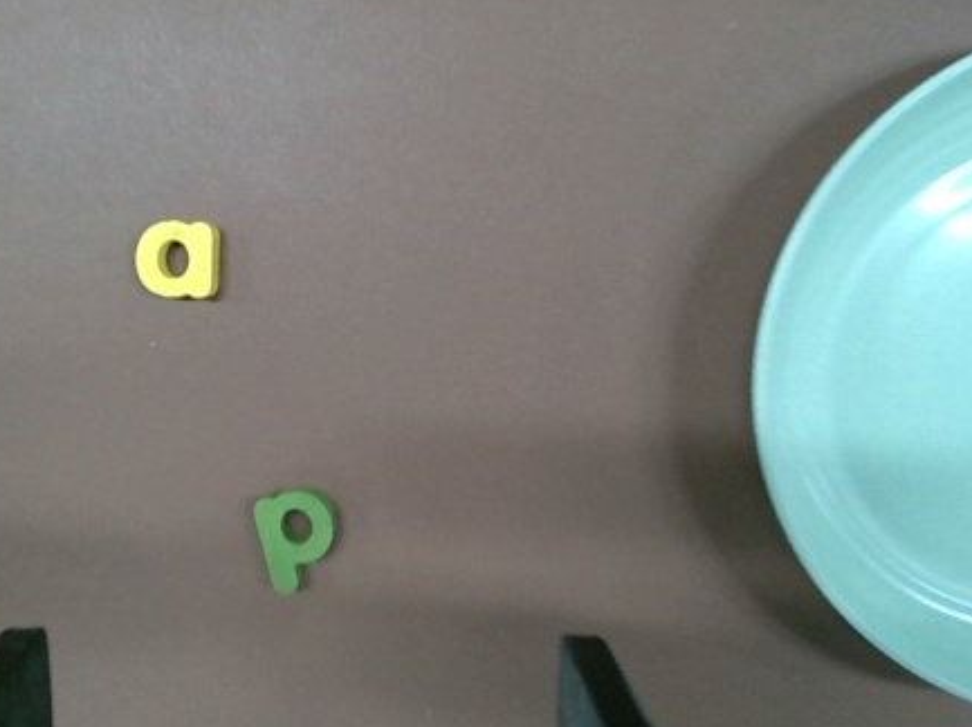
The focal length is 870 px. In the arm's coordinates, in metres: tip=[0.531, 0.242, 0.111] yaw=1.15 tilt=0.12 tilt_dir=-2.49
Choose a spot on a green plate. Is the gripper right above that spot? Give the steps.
Green plate: pixel (934, 449)
Going straight down, the gripper lands at: (371, 498)
Error right in the picture ≈ 0.173 m
Error up in the picture ≈ 0.018 m
Picture right, in the arm's axes = (cos(yaw), sin(yaw)) = (cos(1.15), sin(1.15)) = (0.408, 0.913)
Picture up, in the arm's axes = (-sin(yaw), cos(yaw)) = (-0.913, 0.408)
Move = error right × picture right + error up × picture up = 0.173 × (0.408, 0.913) + 0.018 × (-0.913, 0.408) = (0.054, 0.165) m
New position = tip + move = (0.531, 0.242) + (0.054, 0.165) = (0.585, 0.407) m
Length of the move = √(0.054² + 0.165²) = 0.174 m
Lined up (within 0.02 m)? 0.174 ≥ 0.02, so no
